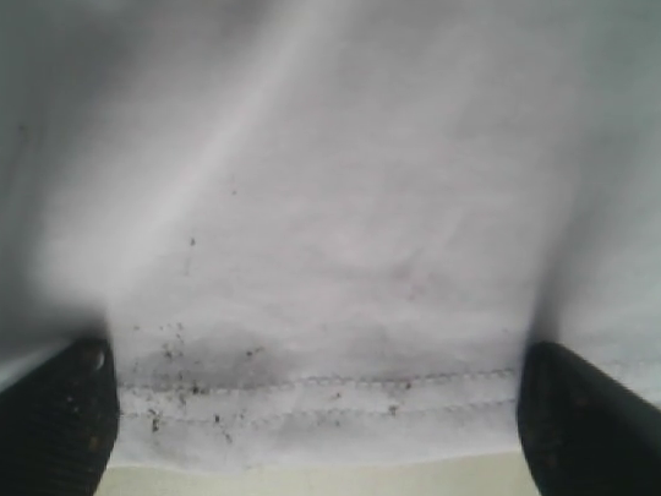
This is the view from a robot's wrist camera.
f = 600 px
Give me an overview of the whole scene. Whitish cloth fills most of the view, with soft folds and shadows and two rows of stitching near its lower edge. Small dark and reddish specks are scattered on it, mostly at the lower left. Two dark gripper fingers reach in from the lower corners, and a strip of pale yellowish surface shows below the cloth.
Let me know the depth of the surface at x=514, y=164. 10.2 cm
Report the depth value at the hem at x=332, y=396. 11.6 cm
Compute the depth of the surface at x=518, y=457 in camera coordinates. 11.2 cm
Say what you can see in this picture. A close, slightly blurry view shows pale fabric with a stitched edge and scattered dark specks, with a dark gripper finger on either side.
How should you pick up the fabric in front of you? Gently pinch its stitched edge.
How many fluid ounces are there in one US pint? There are 16 US fluid ounces in one US pint.
